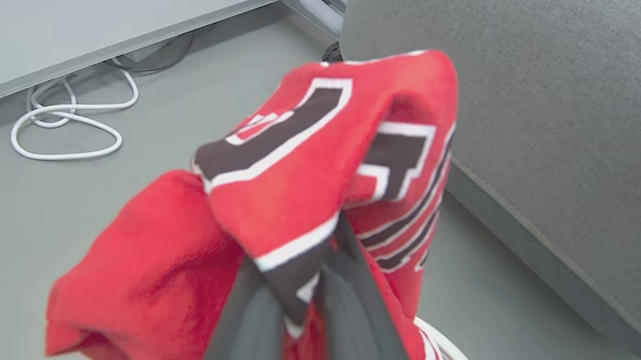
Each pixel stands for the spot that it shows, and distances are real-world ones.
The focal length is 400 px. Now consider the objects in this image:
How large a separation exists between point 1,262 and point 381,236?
0.532 meters

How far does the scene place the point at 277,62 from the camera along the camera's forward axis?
0.717 m

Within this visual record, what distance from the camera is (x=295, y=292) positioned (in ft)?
0.230

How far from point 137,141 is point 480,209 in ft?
1.564

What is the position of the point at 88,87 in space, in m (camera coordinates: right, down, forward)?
(-0.371, -0.149, 0.627)

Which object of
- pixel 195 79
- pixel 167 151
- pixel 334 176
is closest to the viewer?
pixel 334 176

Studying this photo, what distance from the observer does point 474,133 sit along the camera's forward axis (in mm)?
413

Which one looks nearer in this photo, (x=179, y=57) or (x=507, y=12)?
(x=507, y=12)

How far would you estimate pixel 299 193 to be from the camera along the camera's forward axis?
0.238 feet

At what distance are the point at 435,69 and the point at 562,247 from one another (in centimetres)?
37.9

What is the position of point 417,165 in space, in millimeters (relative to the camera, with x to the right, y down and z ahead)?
(20, -3, 84)

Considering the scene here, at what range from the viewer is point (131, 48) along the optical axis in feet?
1.964

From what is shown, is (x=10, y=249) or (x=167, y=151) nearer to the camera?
(x=10, y=249)

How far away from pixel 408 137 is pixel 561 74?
30.8 cm

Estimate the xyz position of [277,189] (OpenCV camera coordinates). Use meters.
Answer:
(-0.008, 0.002, 0.074)

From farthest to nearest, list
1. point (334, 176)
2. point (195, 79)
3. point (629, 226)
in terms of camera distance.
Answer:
point (195, 79), point (629, 226), point (334, 176)

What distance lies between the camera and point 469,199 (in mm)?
477

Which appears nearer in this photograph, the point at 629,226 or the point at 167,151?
the point at 629,226

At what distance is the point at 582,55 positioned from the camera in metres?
0.307

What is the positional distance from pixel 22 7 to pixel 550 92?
58.6cm

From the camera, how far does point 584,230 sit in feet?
1.184

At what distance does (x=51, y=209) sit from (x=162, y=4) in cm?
32.9

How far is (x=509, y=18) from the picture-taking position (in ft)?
1.113
